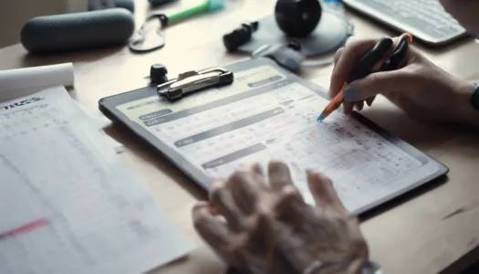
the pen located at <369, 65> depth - 85.4cm
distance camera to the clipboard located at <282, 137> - 80.8cm
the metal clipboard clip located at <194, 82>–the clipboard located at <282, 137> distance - 12.5cm
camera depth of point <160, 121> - 82.6cm
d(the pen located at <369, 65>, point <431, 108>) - 7.4cm
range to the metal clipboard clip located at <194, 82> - 88.1cm
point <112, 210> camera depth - 72.0cm
